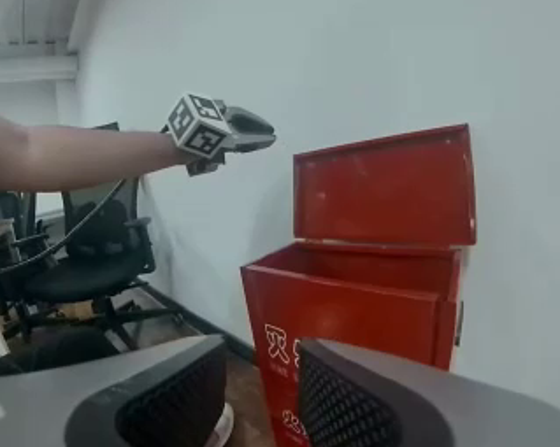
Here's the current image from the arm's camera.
Point (199,230) sits 0.932m from the camera.
Point (497,241) sits 0.379m from the camera.
Point (185,379) sits 0.079m from the camera.
Point (309,58) sits 0.523m from the camera.
Point (488,407) sits 0.053m from the camera.
